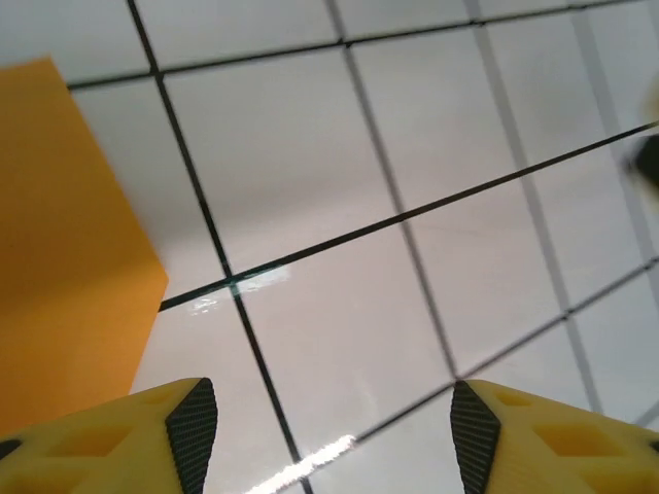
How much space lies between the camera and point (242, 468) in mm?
187

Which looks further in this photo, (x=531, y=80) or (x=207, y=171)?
(x=531, y=80)

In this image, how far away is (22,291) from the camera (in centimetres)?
16.0

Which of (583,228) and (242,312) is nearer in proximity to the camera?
(242,312)

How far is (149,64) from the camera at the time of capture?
0.600 ft

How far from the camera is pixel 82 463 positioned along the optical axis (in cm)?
6.0

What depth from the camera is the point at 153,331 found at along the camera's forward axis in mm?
176

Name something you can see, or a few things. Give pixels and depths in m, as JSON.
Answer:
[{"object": "paper", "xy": [62, 256], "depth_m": 0.165}]

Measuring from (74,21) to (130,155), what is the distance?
61 millimetres

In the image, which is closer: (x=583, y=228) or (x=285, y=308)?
(x=285, y=308)

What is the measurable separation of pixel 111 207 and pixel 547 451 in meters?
0.175

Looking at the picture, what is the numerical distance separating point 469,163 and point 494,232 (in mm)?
46

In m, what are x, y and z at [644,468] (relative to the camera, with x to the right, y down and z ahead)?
(0.045, 0.032, 0.058)

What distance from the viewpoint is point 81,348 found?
166 millimetres

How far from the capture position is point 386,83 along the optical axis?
229 millimetres

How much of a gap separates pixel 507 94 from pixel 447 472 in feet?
0.772

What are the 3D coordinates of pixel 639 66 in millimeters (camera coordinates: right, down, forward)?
(247, -145, 319)

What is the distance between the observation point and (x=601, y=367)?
280 millimetres
